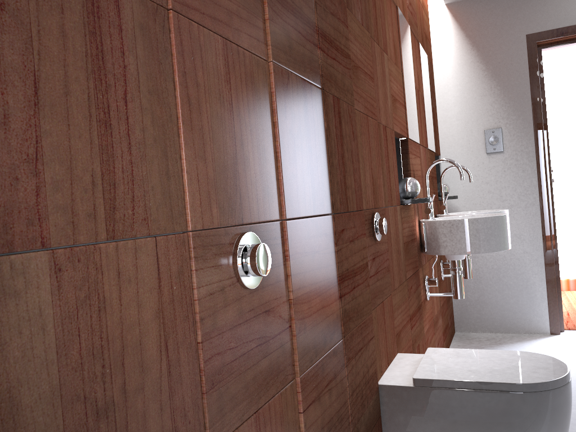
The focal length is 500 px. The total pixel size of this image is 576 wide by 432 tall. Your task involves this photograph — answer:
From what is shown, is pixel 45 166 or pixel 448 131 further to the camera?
pixel 448 131

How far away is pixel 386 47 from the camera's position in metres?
1.19

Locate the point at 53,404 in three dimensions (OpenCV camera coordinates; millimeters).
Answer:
(-230, 184, 488)

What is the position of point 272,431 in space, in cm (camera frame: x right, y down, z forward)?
(-3, 39, 89)

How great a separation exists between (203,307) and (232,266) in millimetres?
102

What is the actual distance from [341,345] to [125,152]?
0.83 m

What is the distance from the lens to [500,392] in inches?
44.3

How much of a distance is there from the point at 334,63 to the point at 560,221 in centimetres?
64

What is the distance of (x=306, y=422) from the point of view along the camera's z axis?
102cm

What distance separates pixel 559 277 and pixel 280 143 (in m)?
0.66

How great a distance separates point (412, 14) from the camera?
1168 millimetres

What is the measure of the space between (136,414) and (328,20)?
1020mm

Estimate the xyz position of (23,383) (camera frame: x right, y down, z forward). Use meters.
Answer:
(-0.24, 0.15, 0.46)

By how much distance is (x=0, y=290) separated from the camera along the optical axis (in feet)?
1.47

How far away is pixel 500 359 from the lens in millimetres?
1123

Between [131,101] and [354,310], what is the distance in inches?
32.4

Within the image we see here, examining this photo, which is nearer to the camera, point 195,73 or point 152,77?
point 152,77

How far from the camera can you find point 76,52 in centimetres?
55

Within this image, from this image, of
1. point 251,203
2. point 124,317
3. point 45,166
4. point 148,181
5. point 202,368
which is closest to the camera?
point 45,166

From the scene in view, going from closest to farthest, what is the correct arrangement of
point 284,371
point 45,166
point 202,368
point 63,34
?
point 45,166 < point 63,34 < point 202,368 < point 284,371

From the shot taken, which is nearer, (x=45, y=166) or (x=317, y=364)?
(x=45, y=166)

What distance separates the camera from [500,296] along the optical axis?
1118mm

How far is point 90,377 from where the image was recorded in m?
0.53
